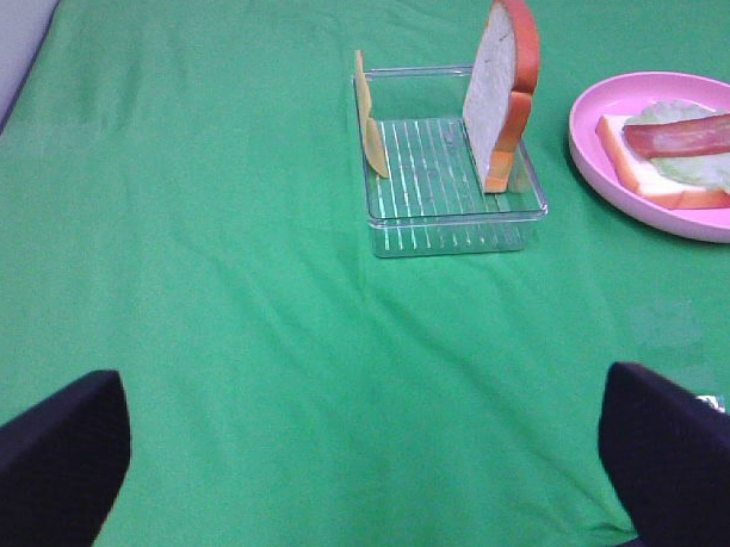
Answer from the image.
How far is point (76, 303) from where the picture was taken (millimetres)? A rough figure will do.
430 millimeters

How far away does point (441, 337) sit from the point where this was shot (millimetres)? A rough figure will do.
417 millimeters

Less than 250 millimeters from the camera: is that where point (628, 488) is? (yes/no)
yes

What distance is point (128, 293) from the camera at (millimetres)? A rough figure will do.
436 millimeters

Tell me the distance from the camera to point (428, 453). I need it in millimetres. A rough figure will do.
367 millimeters

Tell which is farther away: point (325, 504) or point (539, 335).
point (539, 335)

